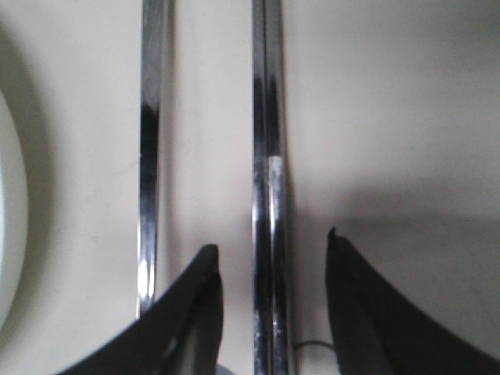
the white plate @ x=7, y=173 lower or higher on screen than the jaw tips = higher
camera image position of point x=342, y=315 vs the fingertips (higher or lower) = lower
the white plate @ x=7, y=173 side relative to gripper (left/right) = left
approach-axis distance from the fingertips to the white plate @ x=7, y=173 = 27 millimetres
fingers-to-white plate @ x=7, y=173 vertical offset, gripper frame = 17 millimetres up
